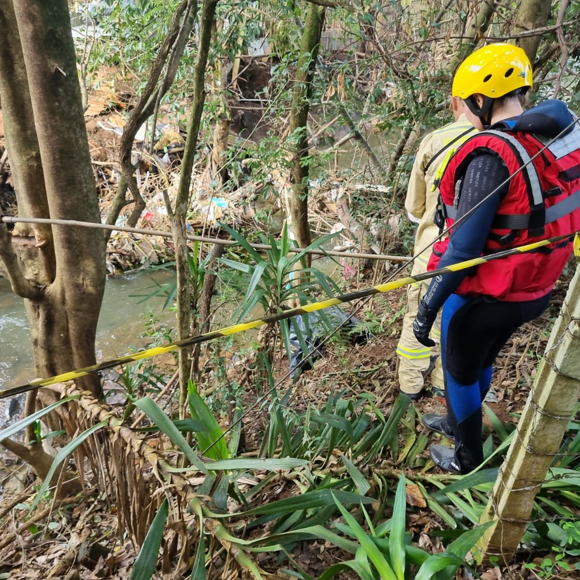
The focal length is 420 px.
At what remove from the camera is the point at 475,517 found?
1498 millimetres

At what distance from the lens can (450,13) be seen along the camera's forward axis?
3.43 meters

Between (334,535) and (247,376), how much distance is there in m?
1.28

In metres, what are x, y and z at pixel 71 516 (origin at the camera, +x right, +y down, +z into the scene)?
(-0.98, 1.02, 1.90)

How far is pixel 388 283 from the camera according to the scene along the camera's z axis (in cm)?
131

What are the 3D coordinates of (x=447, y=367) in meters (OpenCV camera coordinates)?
(0.65, 0.32, 1.73)

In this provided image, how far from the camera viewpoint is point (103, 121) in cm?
789

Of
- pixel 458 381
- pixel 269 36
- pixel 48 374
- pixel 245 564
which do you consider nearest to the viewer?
pixel 245 564

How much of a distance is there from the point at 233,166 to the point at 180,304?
249cm

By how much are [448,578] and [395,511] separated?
0.70 ft

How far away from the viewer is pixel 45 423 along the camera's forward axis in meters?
2.42

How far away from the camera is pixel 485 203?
54.3 inches

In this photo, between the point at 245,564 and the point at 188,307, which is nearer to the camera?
the point at 245,564

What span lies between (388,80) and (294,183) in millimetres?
1072

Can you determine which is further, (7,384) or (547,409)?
(7,384)

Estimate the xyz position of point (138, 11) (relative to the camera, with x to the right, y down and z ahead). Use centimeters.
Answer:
(-114, -210, 318)

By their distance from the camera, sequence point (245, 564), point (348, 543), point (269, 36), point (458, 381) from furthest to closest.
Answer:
point (269, 36)
point (458, 381)
point (348, 543)
point (245, 564)

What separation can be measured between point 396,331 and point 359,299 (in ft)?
6.70

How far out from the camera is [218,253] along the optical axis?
2.27 meters

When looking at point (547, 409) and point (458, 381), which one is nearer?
point (547, 409)

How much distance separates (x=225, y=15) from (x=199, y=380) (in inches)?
107

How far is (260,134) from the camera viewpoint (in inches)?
335

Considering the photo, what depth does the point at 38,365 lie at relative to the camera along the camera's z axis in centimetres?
220
